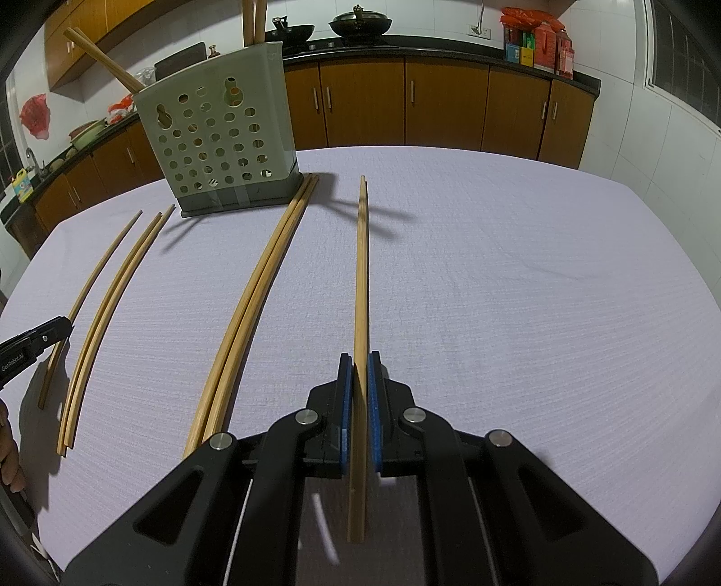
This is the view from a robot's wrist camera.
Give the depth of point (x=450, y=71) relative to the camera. 93.7 cm
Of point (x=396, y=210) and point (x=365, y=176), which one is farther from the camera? point (x=365, y=176)
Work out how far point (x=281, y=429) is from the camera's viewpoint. 6.9 cm
